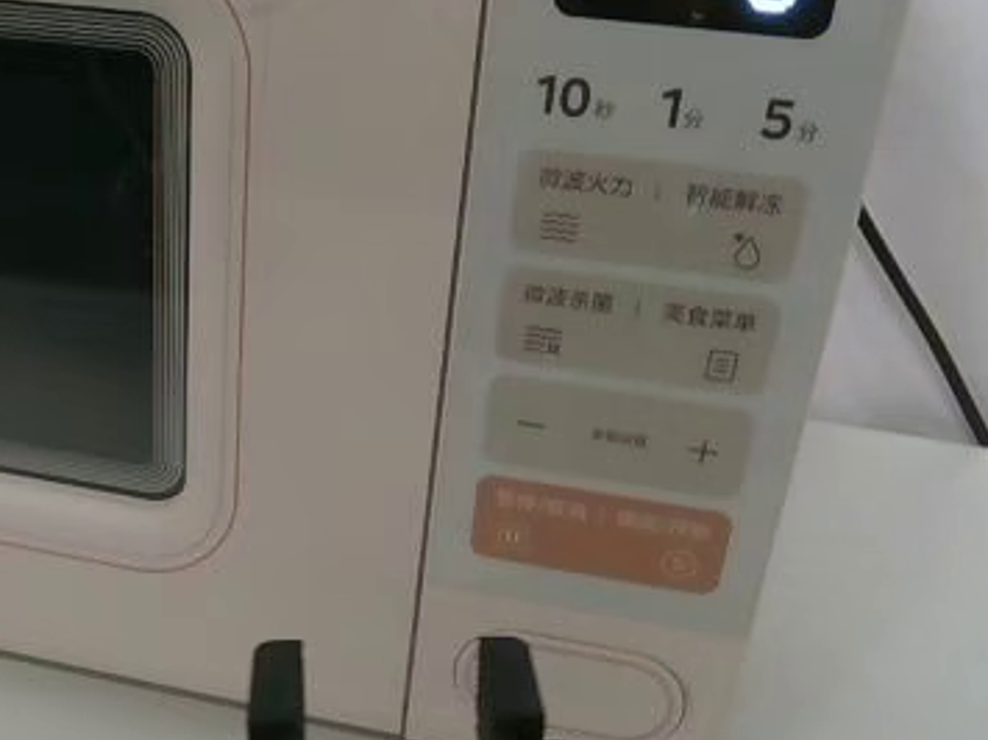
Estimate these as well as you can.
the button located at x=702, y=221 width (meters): 0.02
